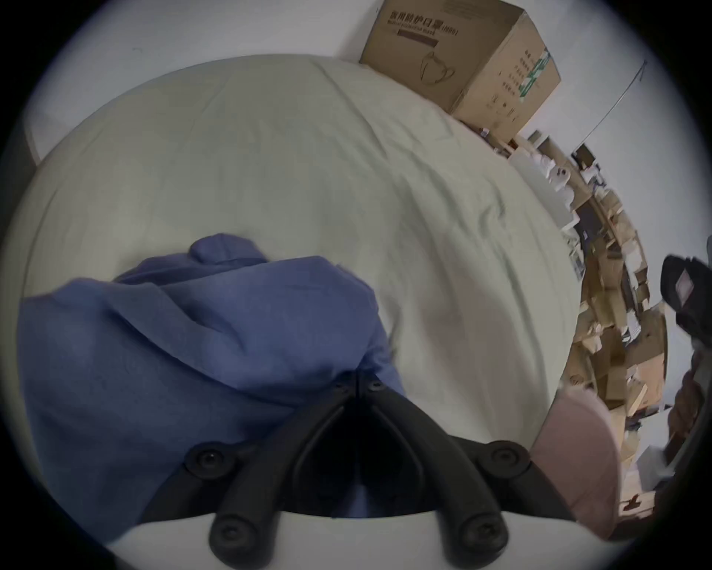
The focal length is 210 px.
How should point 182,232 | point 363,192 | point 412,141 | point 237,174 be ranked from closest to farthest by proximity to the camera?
point 182,232 < point 237,174 < point 363,192 < point 412,141

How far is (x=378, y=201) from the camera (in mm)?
160

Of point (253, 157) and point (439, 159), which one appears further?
point (439, 159)

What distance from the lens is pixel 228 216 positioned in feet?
0.36

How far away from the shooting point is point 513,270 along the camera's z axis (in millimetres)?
196

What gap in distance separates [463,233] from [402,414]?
0.17 m

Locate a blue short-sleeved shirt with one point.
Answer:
(185, 347)

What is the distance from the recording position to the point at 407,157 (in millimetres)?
205

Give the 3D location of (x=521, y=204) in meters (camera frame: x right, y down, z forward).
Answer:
(0.326, -0.161, 0.313)

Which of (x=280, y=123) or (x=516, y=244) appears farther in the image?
(x=516, y=244)

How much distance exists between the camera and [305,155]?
6.04 inches

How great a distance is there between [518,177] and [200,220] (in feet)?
2.24

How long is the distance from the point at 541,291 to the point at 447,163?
0.22 m

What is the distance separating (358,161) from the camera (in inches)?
6.76

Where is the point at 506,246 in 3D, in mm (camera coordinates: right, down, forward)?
(179, -47, 207)

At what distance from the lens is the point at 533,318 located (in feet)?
0.59

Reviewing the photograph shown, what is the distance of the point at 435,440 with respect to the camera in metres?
0.05

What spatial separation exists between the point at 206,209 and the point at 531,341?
312mm
